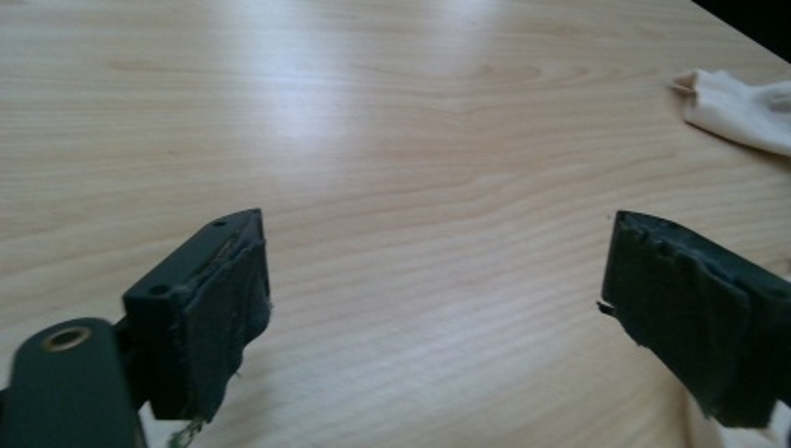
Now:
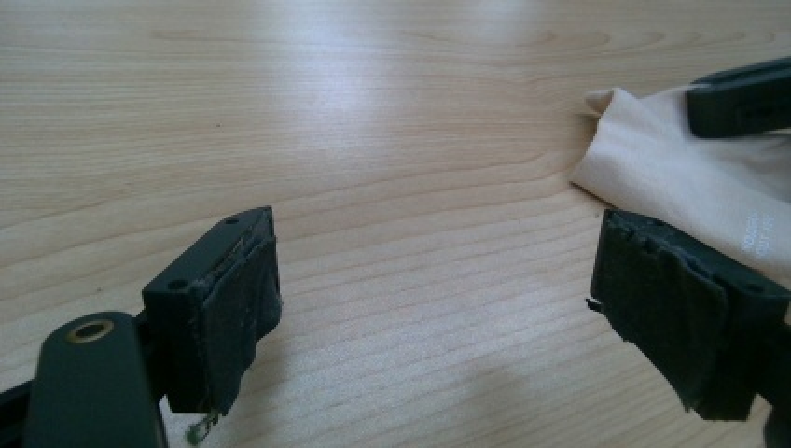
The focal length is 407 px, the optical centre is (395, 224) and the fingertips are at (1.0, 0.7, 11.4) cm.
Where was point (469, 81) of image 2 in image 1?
[410, 111]
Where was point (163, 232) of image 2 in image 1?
[118, 253]
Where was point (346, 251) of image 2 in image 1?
[294, 268]
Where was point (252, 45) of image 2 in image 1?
[207, 76]
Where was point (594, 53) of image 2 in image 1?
[526, 86]
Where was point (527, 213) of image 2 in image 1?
[459, 232]
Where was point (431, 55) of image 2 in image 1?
[377, 86]
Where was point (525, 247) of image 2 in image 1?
[456, 262]
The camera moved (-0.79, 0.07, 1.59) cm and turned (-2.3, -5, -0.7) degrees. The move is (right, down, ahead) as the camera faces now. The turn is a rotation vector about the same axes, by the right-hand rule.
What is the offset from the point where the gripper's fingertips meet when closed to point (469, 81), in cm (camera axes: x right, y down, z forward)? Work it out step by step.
In image 1: (410, 111)
Lens distortion: small
With the camera's turn undone = (410, 111) rotated by (2.3, 5, 0.7) degrees = (448, 93)
Disparity in x = 448 - 469 = -21 px
Pixels from centre = 448 - 395 = 53 px
Depth = (focal length · move right - pixels from centre · move ahead) / disparity = (407 · (-0.79) - 53 · 1.59) / (-21) = (-321.53 - 84.27) / (-21) = -405.8 / (-21) = 19.3 cm
Right of the camera = (x - centre x) · depth / focal length = (469 - 395) · 19.3 / 407 = 3.5 cm
Down from the camera = (y - centre y) · depth / focal length = (81 - 224) · 19.3 / 407 = -6.8 cm
From the fingertips = (right, down, depth) - fingertips = (3.5, -6.8, 19.3) - (1.0, 0.7, 11.4) = (2.5, -7.5, 7.9) cm
Would closing now pinch that exact spot? no
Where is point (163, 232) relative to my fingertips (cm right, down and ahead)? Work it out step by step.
In image 1: (118, 253)
Lens distortion: small
With the camera's turn undone = (118, 253) rotated by (2.3, 5, 0.7) degrees = (167, 233)
Disparity in x = 167 - 163 = 4 px, too small to triangulate
Estimated depth ≈ 12.0 cm
Right of the camera = (x - centre x) · depth / focal length = (163 - 395) · 12.0 / 407 = -6.8 cm
Down from the camera = (y - centre y) · depth / focal length = (232 - 224) · 12.0 / 407 = 0.2 cm
From the fingertips = (right, down, depth) - fingertips = (-6.8, 0.2, 12.0) - (1.0, 0.7, 11.4) = (-7.8, -0.5, 0.6) cm
Would closing now pinch that exact spot? no
